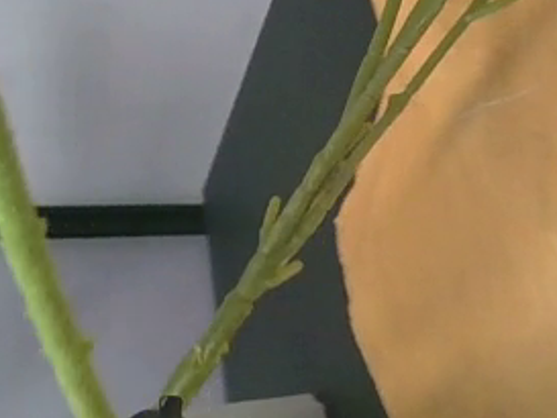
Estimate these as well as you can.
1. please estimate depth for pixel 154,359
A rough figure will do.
36 inches
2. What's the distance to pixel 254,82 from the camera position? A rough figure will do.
29 inches
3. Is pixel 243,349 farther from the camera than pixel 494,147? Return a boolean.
true
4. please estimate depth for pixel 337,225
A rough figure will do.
20 inches
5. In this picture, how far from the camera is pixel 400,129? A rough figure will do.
16 inches
